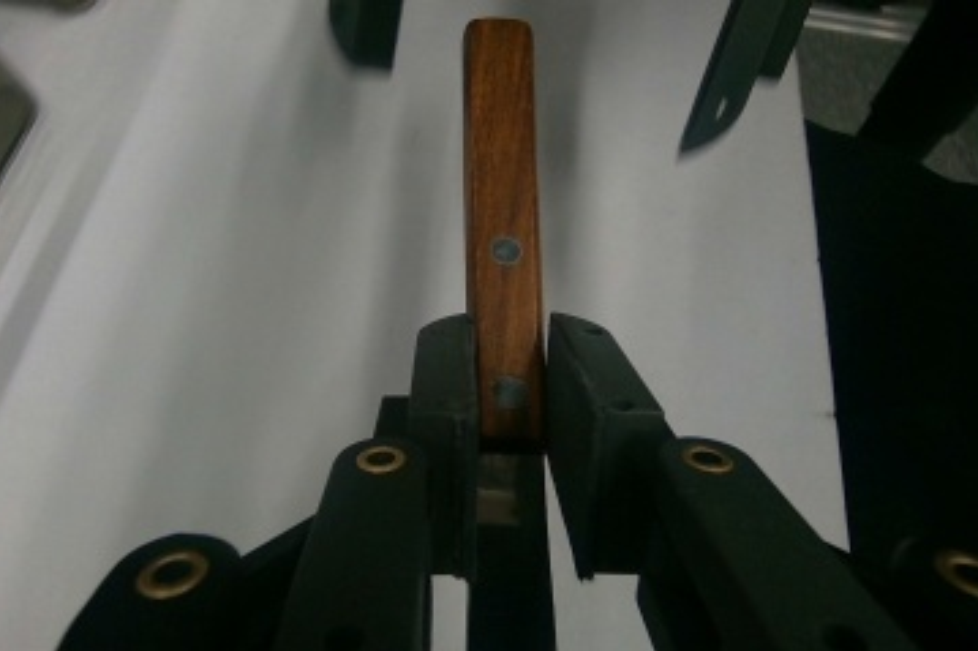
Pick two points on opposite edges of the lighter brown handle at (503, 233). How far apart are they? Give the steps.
True size ≈ 1.2 cm
Edge pixels: (467, 235), (538, 232)
Size in the image = sqrt((538 - 467)^2 + (235 - 232)^2) = 71 px
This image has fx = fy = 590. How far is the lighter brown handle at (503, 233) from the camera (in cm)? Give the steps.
Distance = focal length * true size / size in the image = 590 * 1.2 / 71 = 10.0 cm
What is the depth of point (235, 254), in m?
0.18
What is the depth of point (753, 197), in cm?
19.6
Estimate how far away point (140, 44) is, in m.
0.21
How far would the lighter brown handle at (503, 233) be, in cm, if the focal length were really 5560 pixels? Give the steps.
Distance = focal length * true size / size in the image = 5560 * 1.2 / 71 = 94.0 cm
